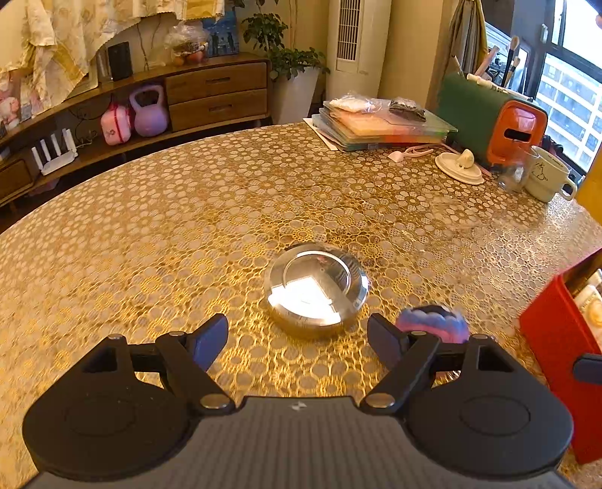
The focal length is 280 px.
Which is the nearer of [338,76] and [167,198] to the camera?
[167,198]

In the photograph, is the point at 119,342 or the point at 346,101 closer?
the point at 119,342

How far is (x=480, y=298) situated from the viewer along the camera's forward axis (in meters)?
0.218

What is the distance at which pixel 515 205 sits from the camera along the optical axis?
0.335 m

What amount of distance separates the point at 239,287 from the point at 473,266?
0.745 feet

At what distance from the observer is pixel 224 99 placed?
3.956 feet

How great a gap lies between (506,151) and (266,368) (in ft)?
1.566

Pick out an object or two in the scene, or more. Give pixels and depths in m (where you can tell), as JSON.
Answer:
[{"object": "white lid", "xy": [458, 167], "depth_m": 0.381}, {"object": "mug", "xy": [545, 179]}, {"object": "glass", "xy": [513, 175]}, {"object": "round silver tin", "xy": [315, 290], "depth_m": 0.194}]

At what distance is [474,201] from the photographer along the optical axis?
32.8 centimetres

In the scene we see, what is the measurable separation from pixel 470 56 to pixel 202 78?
1303 millimetres

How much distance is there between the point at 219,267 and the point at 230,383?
0.339 feet

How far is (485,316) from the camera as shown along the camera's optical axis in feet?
0.669

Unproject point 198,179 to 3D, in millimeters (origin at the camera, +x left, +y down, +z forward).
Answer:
(125, -90, 334)

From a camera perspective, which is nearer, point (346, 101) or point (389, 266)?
point (389, 266)

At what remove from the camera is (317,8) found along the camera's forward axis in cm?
114.7

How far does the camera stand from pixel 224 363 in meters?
0.178

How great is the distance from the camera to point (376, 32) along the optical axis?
1172 mm

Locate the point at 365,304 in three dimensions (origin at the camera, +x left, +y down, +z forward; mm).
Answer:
(-54, 43, 215)
